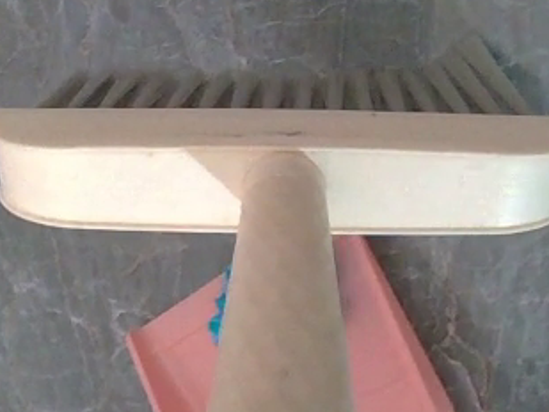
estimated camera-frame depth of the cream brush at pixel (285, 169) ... 160 mm.
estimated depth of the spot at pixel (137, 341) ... 344 mm.
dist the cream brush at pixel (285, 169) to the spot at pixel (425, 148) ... 35 mm.
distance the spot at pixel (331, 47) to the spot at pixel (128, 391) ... 210 mm.
